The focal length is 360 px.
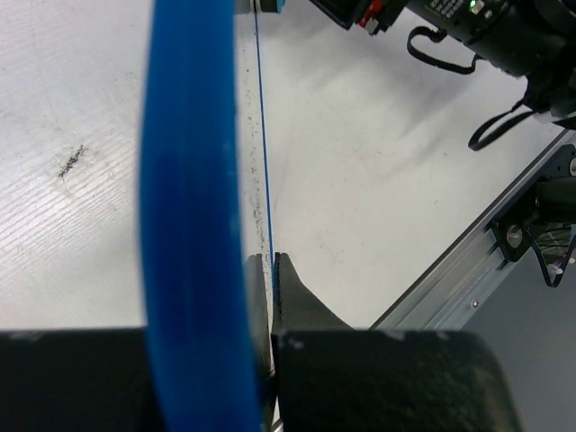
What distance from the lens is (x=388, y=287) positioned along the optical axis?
15.06 inches

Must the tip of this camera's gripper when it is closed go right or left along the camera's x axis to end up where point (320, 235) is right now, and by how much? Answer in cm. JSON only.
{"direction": "right", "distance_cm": 3.9}

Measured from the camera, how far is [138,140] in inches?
10.94

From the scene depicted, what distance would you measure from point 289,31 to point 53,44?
193 mm

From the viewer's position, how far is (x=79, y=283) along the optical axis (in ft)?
0.864

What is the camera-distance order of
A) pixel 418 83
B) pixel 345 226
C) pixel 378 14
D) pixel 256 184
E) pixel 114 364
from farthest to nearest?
pixel 418 83 → pixel 345 226 → pixel 256 184 → pixel 378 14 → pixel 114 364

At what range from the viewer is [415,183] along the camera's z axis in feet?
1.292

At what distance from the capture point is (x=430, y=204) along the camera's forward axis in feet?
1.326

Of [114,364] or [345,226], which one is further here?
[345,226]

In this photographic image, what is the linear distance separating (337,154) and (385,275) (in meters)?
0.141

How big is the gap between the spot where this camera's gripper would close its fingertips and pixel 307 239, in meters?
0.193

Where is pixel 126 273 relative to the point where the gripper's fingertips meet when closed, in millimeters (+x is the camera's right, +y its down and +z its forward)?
(-121, 25, 127)

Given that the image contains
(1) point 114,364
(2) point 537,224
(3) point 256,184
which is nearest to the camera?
(1) point 114,364

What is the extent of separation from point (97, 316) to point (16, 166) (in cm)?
12.2

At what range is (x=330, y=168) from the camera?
0.349 m

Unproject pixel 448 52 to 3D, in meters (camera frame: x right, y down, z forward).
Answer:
(0.189, -0.195, 0.407)

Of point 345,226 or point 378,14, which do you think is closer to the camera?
point 378,14

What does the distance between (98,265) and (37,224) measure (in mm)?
51

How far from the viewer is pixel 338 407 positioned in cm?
2.8

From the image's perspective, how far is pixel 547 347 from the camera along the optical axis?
1.657ft

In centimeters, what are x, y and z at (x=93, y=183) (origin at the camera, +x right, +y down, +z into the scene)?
(-14.6, -2.8, 26.5)

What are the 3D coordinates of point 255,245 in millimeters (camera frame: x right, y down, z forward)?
(-28, 22, 316)

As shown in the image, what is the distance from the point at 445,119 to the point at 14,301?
44.7cm

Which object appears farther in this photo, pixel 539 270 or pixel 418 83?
pixel 539 270

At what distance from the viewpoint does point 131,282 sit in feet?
0.913

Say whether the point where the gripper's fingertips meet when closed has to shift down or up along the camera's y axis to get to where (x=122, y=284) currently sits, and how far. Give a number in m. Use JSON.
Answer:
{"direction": "down", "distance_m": 0.034}

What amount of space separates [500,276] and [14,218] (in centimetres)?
52.5
